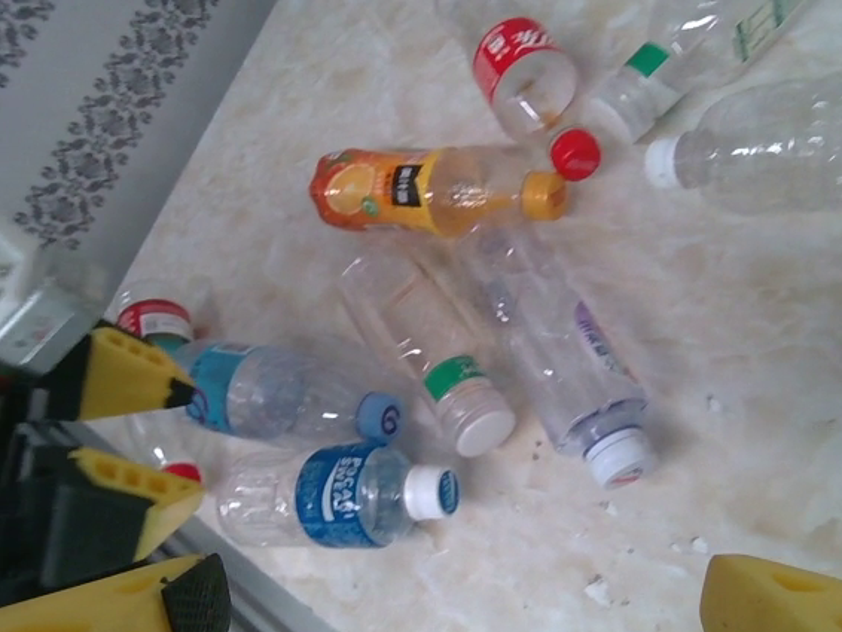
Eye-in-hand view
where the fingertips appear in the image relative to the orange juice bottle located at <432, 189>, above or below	below
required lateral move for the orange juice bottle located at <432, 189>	left
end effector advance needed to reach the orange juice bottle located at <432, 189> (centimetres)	33
